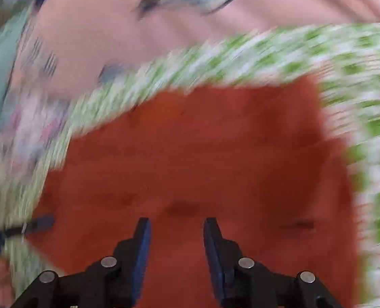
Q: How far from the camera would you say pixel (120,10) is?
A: 12.3 inches
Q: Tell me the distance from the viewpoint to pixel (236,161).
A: 8.6 inches
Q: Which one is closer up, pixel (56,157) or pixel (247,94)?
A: pixel (247,94)
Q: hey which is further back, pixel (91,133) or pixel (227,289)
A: pixel (91,133)
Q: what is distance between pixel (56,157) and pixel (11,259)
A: 12.0 inches
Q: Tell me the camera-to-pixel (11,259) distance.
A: 12.2 inches
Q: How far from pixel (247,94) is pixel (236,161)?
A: 4.0 inches
